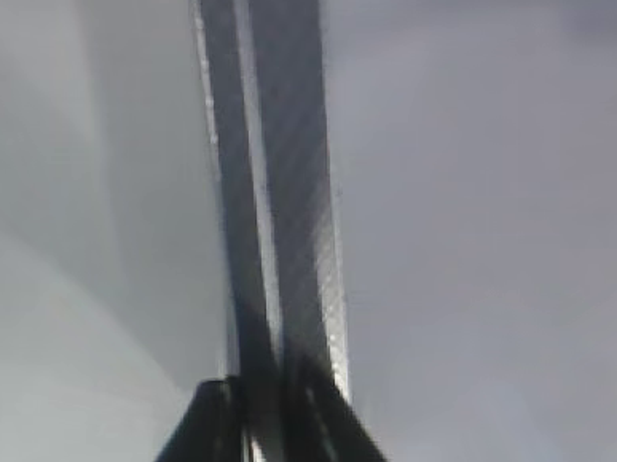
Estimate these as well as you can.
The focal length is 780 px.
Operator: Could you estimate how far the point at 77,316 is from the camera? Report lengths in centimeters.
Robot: 12.0
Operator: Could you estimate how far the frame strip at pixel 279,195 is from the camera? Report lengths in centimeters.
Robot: 11.5
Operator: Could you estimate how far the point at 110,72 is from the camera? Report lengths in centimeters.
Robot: 10.8
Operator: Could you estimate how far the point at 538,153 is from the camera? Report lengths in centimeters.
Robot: 12.2
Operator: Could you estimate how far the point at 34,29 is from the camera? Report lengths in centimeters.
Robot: 10.4
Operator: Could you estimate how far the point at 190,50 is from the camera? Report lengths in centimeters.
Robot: 10.8
